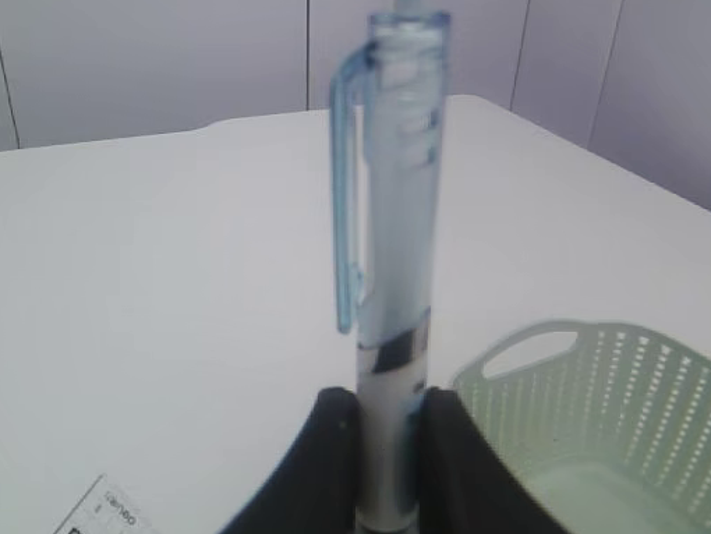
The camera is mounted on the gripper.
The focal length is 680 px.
I'd like the distance from the camera to the spot at (658,260).
a) 64.2 centimetres
b) 36.7 centimetres
a) 64.2 centimetres
How far from the camera would you say the spot at (255,219) is?
a) 33.2 centimetres
b) 66.2 centimetres
b) 66.2 centimetres
Let me check the distance from the spot at (255,219) to the spot at (658,260).
a) 38.4 centimetres
b) 82.2 centimetres
a) 38.4 centimetres
